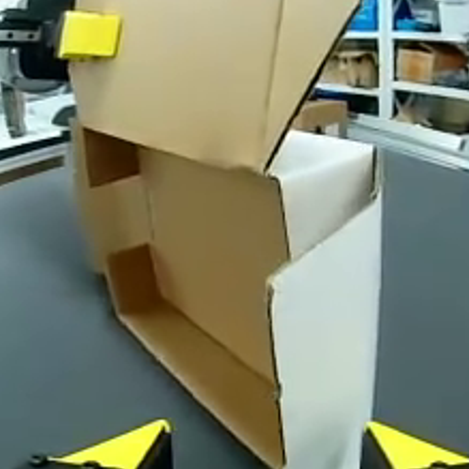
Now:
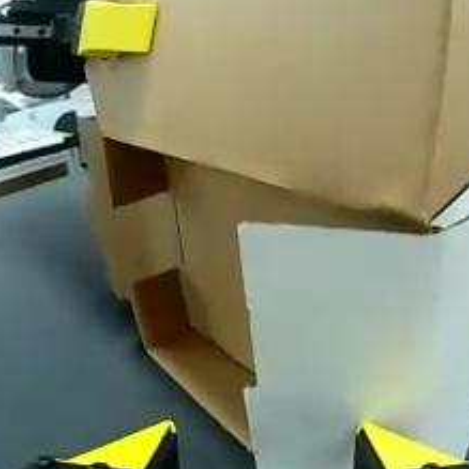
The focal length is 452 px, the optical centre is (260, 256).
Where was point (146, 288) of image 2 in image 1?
[120, 262]
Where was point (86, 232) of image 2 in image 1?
[73, 216]
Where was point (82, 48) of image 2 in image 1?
[63, 51]
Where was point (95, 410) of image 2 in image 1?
[69, 362]
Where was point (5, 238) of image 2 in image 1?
[0, 222]
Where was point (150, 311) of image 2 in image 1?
[124, 284]
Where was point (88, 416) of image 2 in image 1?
[63, 367]
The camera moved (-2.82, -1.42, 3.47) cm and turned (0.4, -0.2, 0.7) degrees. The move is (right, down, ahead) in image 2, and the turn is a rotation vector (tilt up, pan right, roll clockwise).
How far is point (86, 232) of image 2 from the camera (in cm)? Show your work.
In image 1: (73, 216)
Lens distortion: too large to triangulate
Depth by eye ≈ 46.9 cm
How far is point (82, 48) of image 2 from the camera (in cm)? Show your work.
In image 1: (63, 51)
Lens distortion: too large to triangulate
Depth by eye ≈ 17.1 cm
